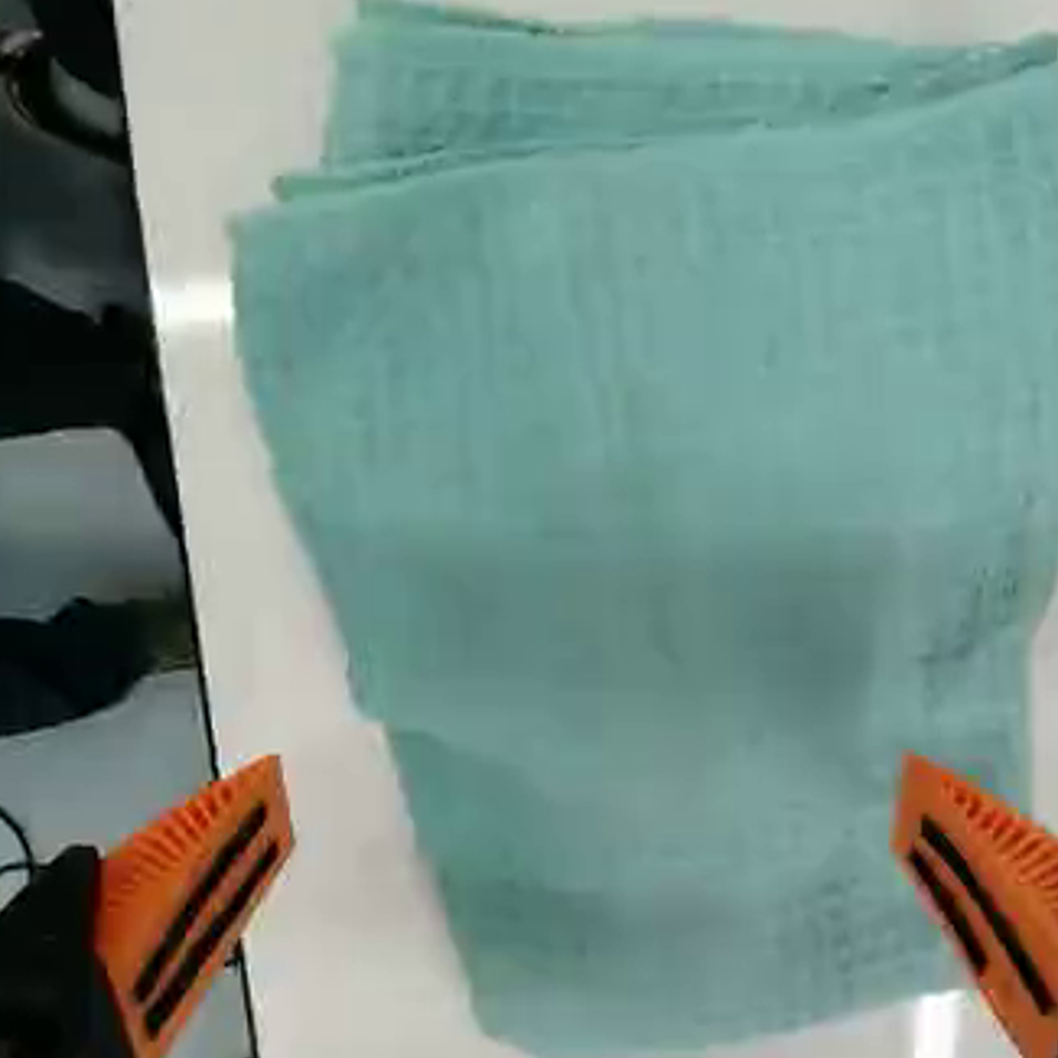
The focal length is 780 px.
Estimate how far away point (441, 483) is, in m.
0.177
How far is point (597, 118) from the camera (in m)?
0.165
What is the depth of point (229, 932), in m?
0.156
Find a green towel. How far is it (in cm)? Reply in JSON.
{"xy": [668, 343], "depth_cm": 17.1}
